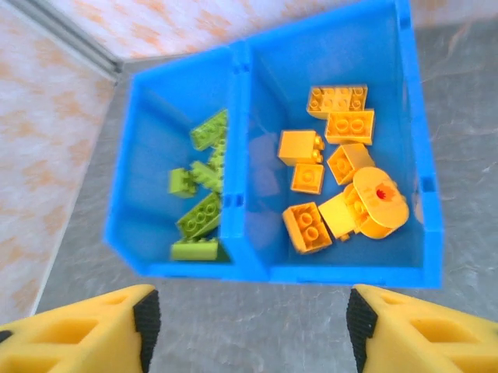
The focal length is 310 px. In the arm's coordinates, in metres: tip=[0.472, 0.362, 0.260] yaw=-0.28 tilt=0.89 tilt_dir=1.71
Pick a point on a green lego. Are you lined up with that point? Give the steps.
Green lego: pixel (205, 135)
Going straight down, the gripper lands at: (361, 292)
Offset right in the image ≈ -0.181 m
Offset up in the image ≈ 0.205 m
Image right, in the arm's axes = (cos(yaw), sin(yaw)) = (cos(-0.28), sin(-0.28)) = (0.961, -0.276)
Image up, in the arm's axes = (-sin(yaw), cos(yaw)) = (0.276, 0.961)
Move = offset right × image right + offset up × image up = -0.181 × (0.961, -0.276) + 0.205 × (0.276, 0.961) = (-0.117, 0.247) m
Target = tip + move = (0.472, 0.362) + (-0.117, 0.247) = (0.355, 0.609) m
Distance to move = √((-0.117)² + 0.247²) = 0.273 m
Lined up (within 0.02 m)? 0.273 ≥ 0.02, so no
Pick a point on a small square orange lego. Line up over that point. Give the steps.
Small square orange lego: pixel (308, 175)
Going straight down, the gripper lands at: (361, 292)
Offset right in the image ≈ -0.041 m
Offset up in the image ≈ 0.125 m
Image right, in the arm's axes = (cos(yaw), sin(yaw)) = (cos(-0.28), sin(-0.28)) = (0.961, -0.276)
Image up, in the arm's axes = (-sin(yaw), cos(yaw)) = (0.276, 0.961)
Move = offset right × image right + offset up × image up = -0.041 × (0.961, -0.276) + 0.125 × (0.276, 0.961) = (-0.005, 0.131) m
Target = tip + move = (0.472, 0.362) + (-0.005, 0.131) = (0.467, 0.493) m
Distance to move = √((-0.005)² + 0.131²) = 0.131 m
Lined up before moving (within 0.02 m)? 0.131 ≥ 0.02, so no
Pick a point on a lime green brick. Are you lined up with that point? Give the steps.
Lime green brick: pixel (201, 219)
Going straight down, the gripper lands at: (361, 292)
Offset right in the image ≈ -0.179 m
Offset up in the image ≈ 0.086 m
Image right, in the arm's axes = (cos(yaw), sin(yaw)) = (cos(-0.28), sin(-0.28)) = (0.961, -0.276)
Image up, in the arm's axes = (-sin(yaw), cos(yaw)) = (0.276, 0.961)
Move = offset right × image right + offset up × image up = -0.179 × (0.961, -0.276) + 0.086 × (0.276, 0.961) = (-0.148, 0.132) m
Target = tip + move = (0.472, 0.362) + (-0.148, 0.132) = (0.324, 0.494) m
Distance to move = √((-0.148)² + 0.132²) = 0.198 m
Lined up (within 0.02 m)? 0.198 ≥ 0.02, so no
